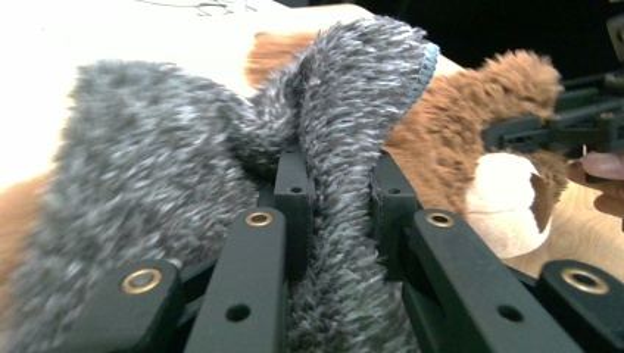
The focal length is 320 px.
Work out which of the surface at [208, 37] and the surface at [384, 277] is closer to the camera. The surface at [384, 277] is in front.
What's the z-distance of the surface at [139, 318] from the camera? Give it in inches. The depth is 2.0 inches.
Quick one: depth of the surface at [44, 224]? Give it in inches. I'd estimate 3.3 inches.
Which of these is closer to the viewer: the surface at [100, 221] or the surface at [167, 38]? The surface at [100, 221] is closer to the camera.
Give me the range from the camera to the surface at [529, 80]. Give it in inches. 7.9 inches from the camera.
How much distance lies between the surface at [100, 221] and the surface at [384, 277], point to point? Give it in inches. Close to 3.1 inches.
